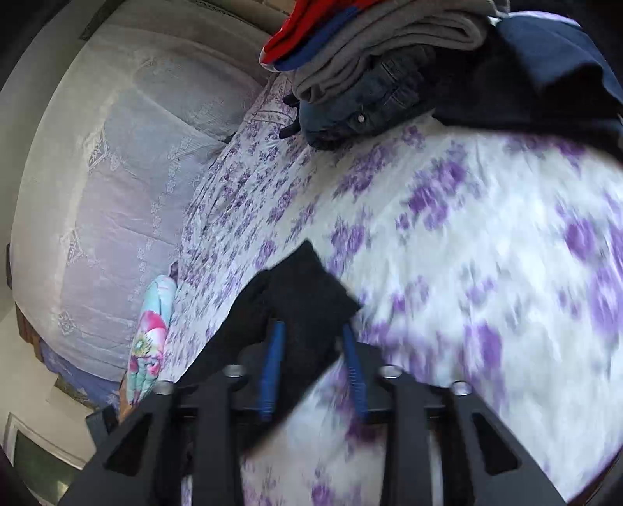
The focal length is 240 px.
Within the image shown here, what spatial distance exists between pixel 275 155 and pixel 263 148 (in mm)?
67

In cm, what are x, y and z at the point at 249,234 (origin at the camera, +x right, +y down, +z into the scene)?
(-9.7, -4.9, 36.1)

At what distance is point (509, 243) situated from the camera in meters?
0.068

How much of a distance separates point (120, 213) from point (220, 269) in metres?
0.682

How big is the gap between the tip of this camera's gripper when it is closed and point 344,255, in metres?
0.053

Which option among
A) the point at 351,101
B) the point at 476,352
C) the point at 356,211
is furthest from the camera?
the point at 351,101

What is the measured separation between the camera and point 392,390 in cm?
6.6

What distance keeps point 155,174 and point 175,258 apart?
14.05 inches

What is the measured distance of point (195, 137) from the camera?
64.7 cm

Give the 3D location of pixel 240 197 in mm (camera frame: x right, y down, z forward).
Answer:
(-191, -184, 602)

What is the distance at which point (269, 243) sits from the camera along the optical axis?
26.6cm

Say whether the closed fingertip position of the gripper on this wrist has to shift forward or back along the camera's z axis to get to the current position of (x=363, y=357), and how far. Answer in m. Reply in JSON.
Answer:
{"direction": "back", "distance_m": 0.044}

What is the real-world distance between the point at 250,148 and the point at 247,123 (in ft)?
0.395

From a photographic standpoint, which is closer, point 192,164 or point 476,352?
point 476,352

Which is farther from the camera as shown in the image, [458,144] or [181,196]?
[181,196]

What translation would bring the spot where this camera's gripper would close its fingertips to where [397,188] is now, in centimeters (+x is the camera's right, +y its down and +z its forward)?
(5.4, -8.7, 1.4)

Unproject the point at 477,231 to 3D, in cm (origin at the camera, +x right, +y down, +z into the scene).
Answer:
(7.0, -1.5, 8.3)

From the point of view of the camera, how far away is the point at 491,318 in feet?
0.215

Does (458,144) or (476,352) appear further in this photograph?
(458,144)

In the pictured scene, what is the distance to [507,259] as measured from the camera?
2.67 inches

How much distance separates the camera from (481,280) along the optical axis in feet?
0.245

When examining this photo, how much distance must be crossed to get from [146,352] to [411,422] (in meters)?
0.744

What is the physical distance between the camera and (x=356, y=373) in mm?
76

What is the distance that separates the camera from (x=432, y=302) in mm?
88

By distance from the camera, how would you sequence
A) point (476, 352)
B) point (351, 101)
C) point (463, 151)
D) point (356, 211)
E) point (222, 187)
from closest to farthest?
1. point (476, 352)
2. point (463, 151)
3. point (356, 211)
4. point (351, 101)
5. point (222, 187)

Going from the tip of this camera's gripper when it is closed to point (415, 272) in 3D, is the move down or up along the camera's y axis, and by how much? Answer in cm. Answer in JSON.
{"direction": "up", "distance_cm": 3.4}
